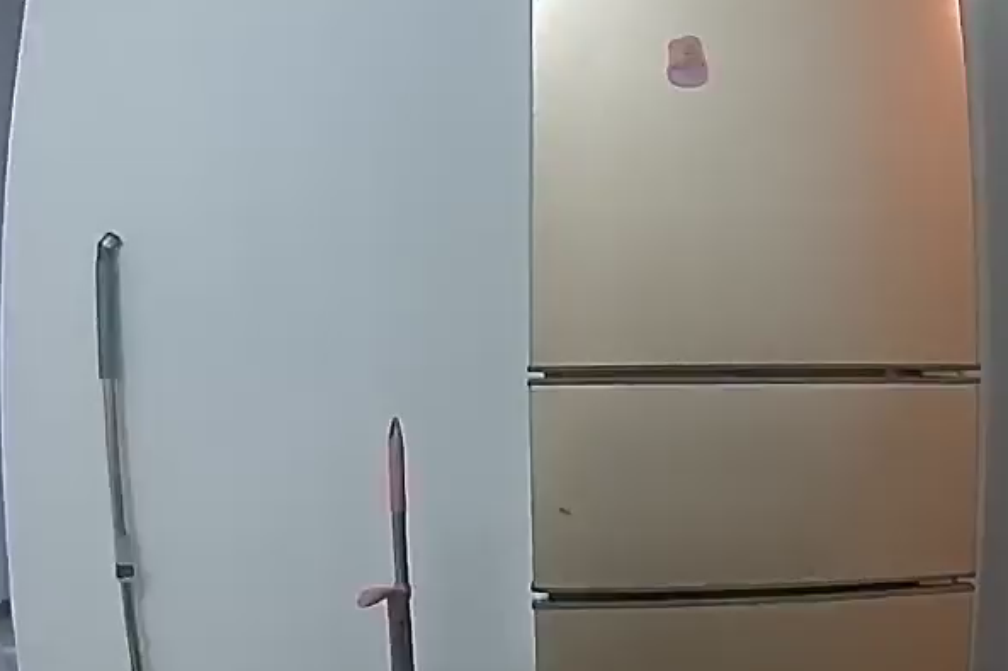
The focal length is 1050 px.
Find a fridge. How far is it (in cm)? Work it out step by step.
Position in the image: (748, 267)
Endpoints: (532, 272), (974, 272)
Apparent size = 974 - 532 = 442 px
Real size ≈ 51.8 cm
Distance from the camera = focal length * real size / apparent size = 1050 * 51.8 / 442 = 123.1 cm
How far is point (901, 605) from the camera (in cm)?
120.1
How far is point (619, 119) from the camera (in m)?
1.135
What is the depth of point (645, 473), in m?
1.166
